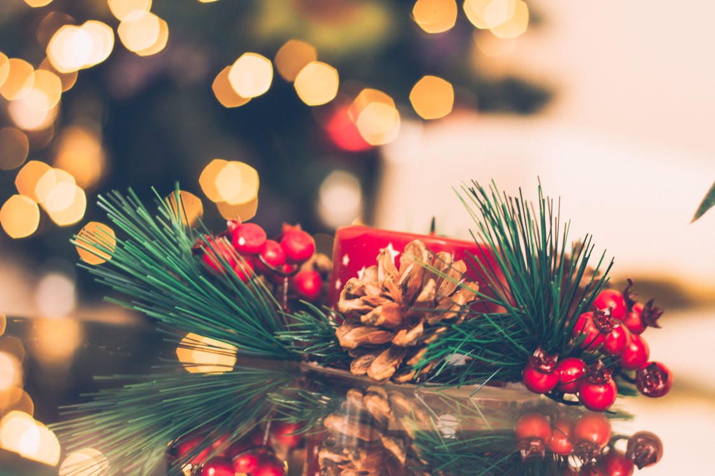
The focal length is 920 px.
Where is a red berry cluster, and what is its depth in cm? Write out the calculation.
Pixel: (606, 345)
Edge pixels: (533, 391), (662, 313)
Span in the image = √((662 - 533)² + (391 - 313)²) = 151 px
Physical span ≈ 6.2 cm
Distance from the camera = focal length · physical span / span in the image = 920 · 6.2 / 151 = 37.8 cm
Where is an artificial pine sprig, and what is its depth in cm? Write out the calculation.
Pixel: (520, 289)
Edge pixels: (484, 382), (551, 199)
Span in the image = √((551 - 484)² + (382 - 199)²) = 195 px
Physical span ≈ 7.9 cm
Distance from the camera = focal length · physical span / span in the image = 920 · 7.9 / 195 = 37.3 cm
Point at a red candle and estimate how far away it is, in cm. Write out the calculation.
Pixel: (374, 240)
Edge pixels: (332, 253), (491, 253)
Span in the image = 491 - 332 = 159 px
Physical span ≈ 7.0 cm
Distance from the camera = focal length · physical span / span in the image = 920 · 7.0 / 159 = 40.5 cm
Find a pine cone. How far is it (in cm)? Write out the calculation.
Pixel: (401, 311)
Edge pixels: (351, 371), (451, 256)
Span in the image = √((451 - 351)² + (371 - 256)²) = 152 px
Physical span ≈ 6.1 cm
Distance from the camera = focal length · physical span / span in the image = 920 · 6.1 / 152 = 36.9 cm
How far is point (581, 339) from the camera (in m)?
0.370
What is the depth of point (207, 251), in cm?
41.9
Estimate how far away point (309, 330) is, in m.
0.404
